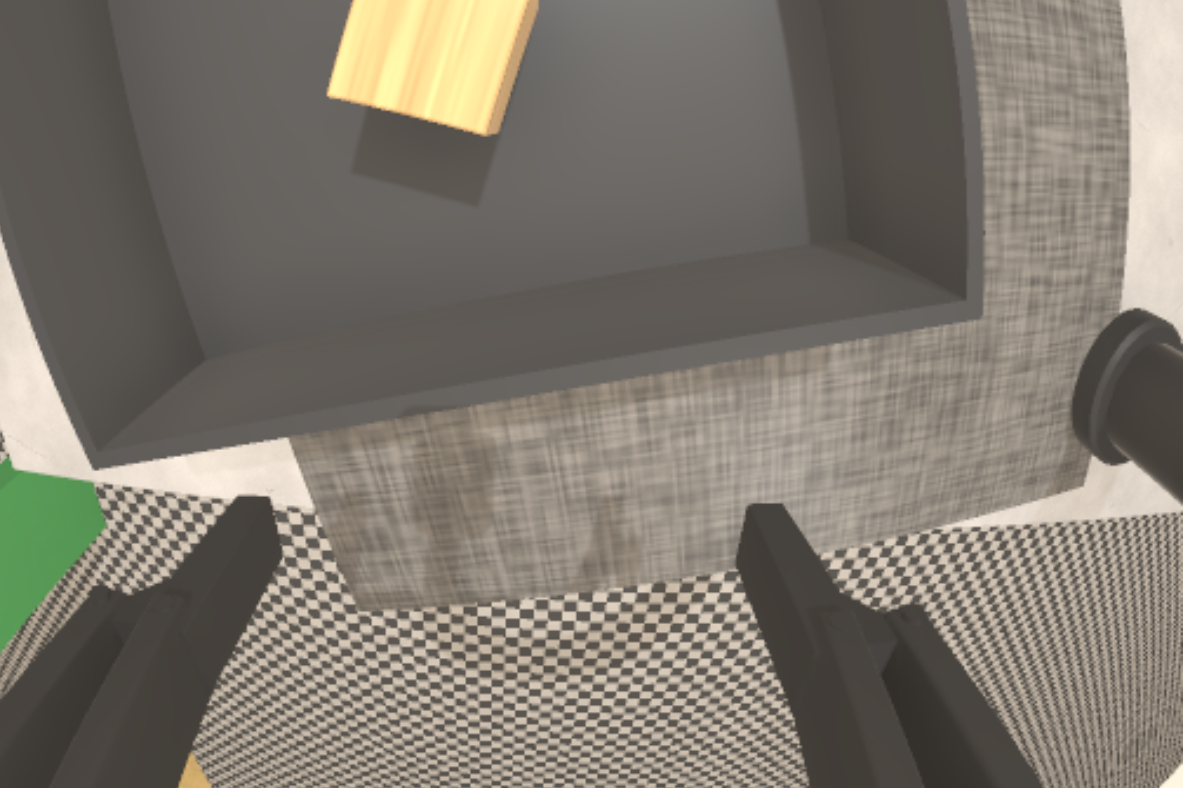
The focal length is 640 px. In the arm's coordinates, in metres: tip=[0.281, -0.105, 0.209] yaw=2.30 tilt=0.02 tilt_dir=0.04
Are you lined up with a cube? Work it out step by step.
Cube: pixel (433, 38)
Where the gripper would land: (527, 333)
Offset right in the picture ~ -0.025 m
Offset up in the picture ~ 0.111 m
Picture right, in the arm's axes = (cos(yaw), sin(yaw)) = (cos(2.30), sin(2.30)) = (-0.666, 0.746)
Picture up, in the arm's axes = (-sin(yaw), cos(yaw)) = (-0.746, -0.666)
Move = offset right * picture right + offset up * picture up = -0.025 * (-0.666, 0.746) + 0.111 * (-0.746, -0.666) = (-0.066, -0.093) m
Goal = tip + move = (0.281, -0.105) + (-0.066, -0.093) = (0.215, -0.198) m
Distance to move = sqrt((-0.066)**2 + (-0.093)**2) = 0.114 m
Lined up (within 0.02 m)? 0.114 >= 0.02, so no
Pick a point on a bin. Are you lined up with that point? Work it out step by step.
Bin: pixel (633, 149)
Where the gripper would land: (527, 333)
Offset right in the picture ~ 0.040 m
Offset up in the picture ~ 0.075 m
Picture right, in the arm's axes = (cos(yaw), sin(yaw)) = (cos(2.30), sin(2.30)) = (-0.666, 0.746)
Picture up, in the arm's axes = (-sin(yaw), cos(yaw)) = (-0.746, -0.666)
Move = offset right * picture right + offset up * picture up = 0.040 * (-0.666, 0.746) + 0.075 * (-0.746, -0.666) = (-0.083, -0.020) m
Goal = tip + move = (0.281, -0.105) + (-0.083, -0.020) = (0.198, -0.125) m
Distance to move = sqrt((-0.083)**2 + (-0.020)**2) = 0.085 m
Lined up (within 0.02 m)? 0.085 >= 0.02, so no
